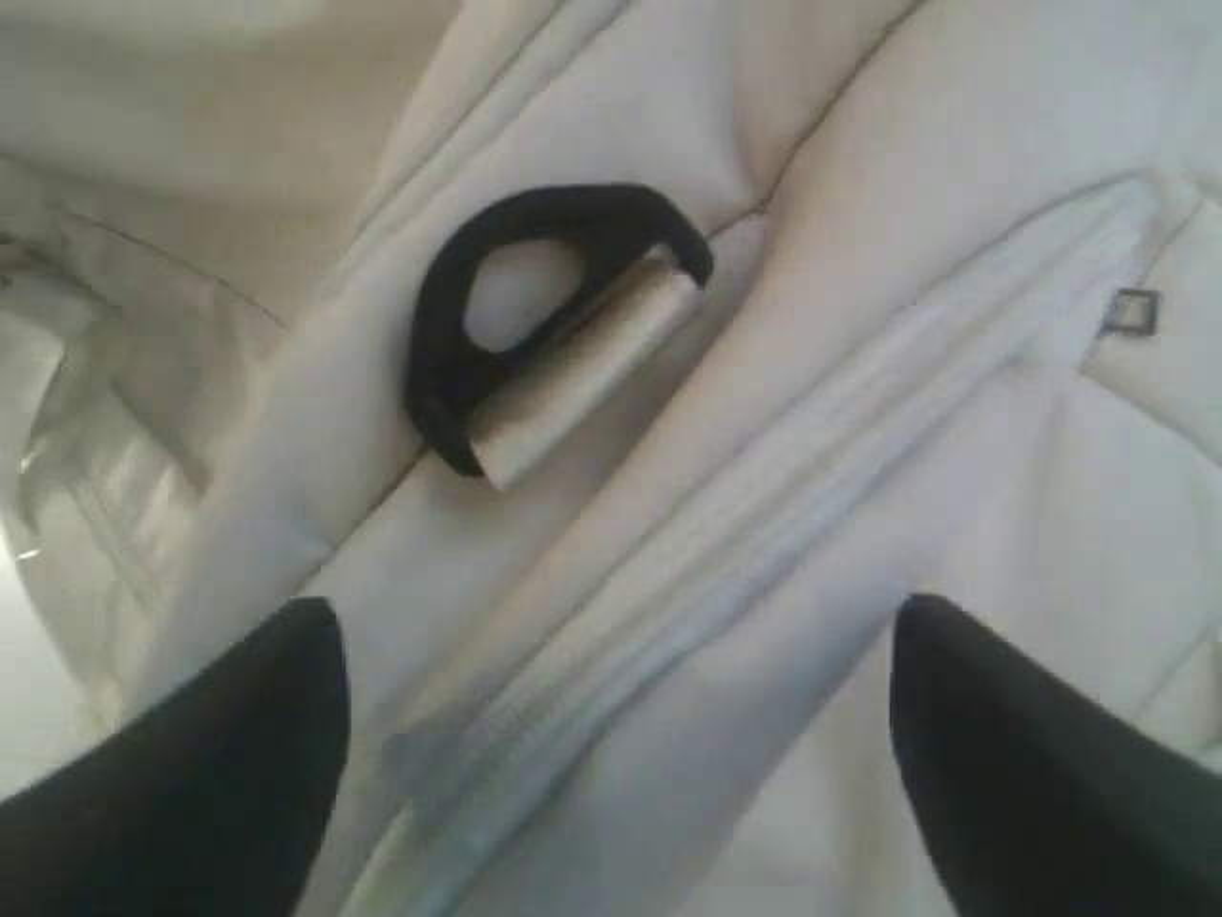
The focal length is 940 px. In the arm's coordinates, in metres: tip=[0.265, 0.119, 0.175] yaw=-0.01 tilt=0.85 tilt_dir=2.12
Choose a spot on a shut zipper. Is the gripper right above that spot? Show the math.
Shut zipper: at (764, 516)
Where the gripper would land: (621, 681)
Error right in the image: about 0.020 m
Error up in the image: about 0.019 m
Image right, in the arm's axes = (cos(yaw), sin(yaw)) = (cos(-0.01), sin(-0.01)) = (1.000, -0.010)
Image up, in the arm's axes = (-sin(yaw), cos(yaw)) = (0.010, 1.000)
Move = error right * image right + error up * image up = 0.020 * (1.000, -0.010) + 0.019 * (0.010, 1.000) = (0.020, 0.019) m
Target = tip + move = (0.265, 0.119) + (0.020, 0.019) = (0.285, 0.138) m
Length of the move = sqrt(0.020^2 + 0.019^2) = 0.028 m
Lined up (within 0.02 m)? 0.028 >= 0.02, so no
